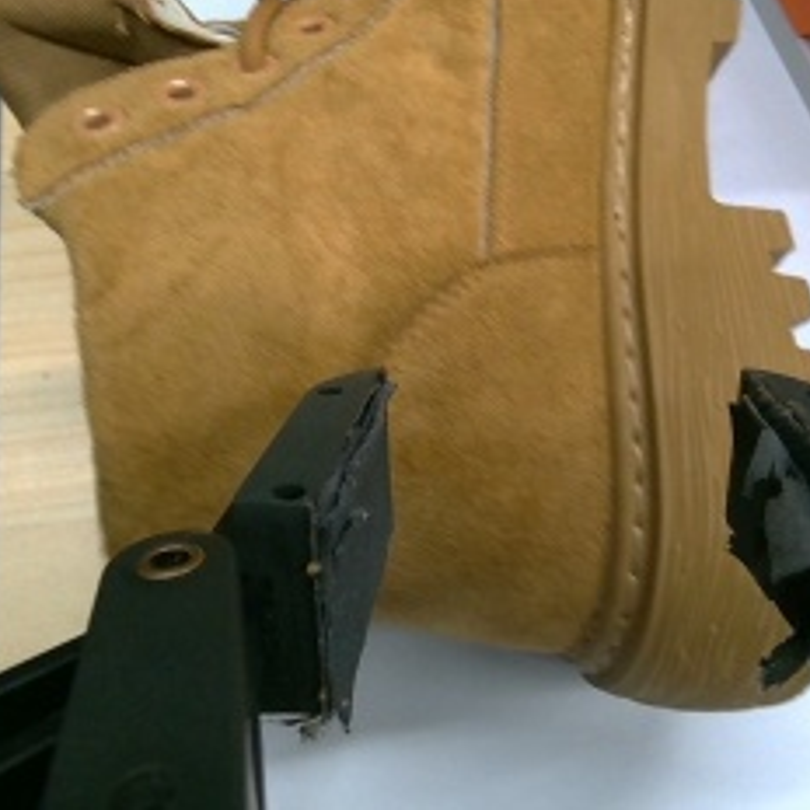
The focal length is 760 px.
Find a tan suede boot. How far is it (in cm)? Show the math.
Position in the image: (378, 179)
Edges: (82, 340), (790, 340)
Span in the image = 790 - 82 = 708 px
Real span ~ 13.0 cm
Distance = focal length * real span / span in the image = 760 * 13.0 / 708 = 14.0 cm
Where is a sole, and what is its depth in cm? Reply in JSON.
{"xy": [707, 312], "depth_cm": 15.0}
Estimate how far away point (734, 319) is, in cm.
15.1
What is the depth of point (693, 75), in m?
0.173
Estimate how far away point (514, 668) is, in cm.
19.8
